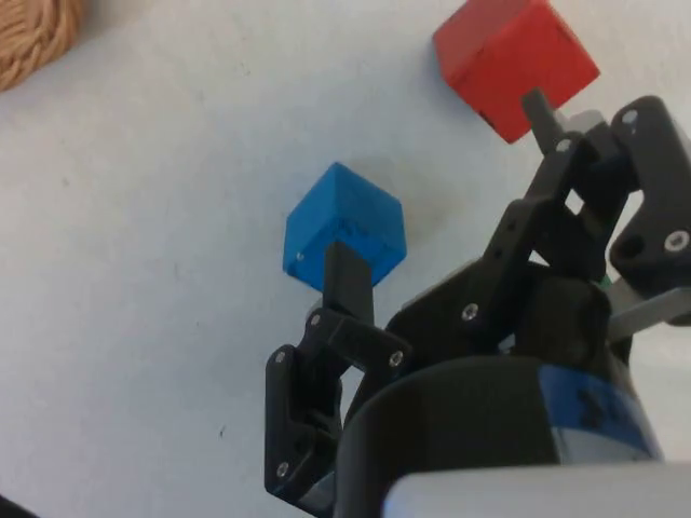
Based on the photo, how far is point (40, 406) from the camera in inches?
19.87

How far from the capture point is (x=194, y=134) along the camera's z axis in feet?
1.16

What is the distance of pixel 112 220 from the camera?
391 millimetres

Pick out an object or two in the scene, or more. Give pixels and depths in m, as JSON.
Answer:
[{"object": "blue block", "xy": [343, 227], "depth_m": 0.336}, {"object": "red block", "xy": [514, 59], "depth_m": 0.275}]

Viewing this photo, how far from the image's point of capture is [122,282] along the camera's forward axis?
16.66 inches

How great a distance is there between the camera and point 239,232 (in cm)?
39.9

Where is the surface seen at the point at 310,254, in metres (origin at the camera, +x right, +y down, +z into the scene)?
(-0.020, -0.009, 0.347)

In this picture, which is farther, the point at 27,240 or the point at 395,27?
the point at 27,240

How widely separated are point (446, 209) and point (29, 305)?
10.93 inches

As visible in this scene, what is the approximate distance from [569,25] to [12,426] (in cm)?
48.6

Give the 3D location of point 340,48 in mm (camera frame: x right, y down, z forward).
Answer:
(-4, -110, 325)

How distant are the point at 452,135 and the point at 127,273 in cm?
21.9

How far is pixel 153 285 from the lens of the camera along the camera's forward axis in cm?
42.5

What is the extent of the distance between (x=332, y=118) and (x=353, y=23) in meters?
0.05

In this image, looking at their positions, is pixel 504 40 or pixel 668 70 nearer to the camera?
pixel 504 40

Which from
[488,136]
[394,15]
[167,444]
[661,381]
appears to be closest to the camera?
[394,15]

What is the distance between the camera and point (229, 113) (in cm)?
34.7

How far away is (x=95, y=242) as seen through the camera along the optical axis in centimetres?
40.1
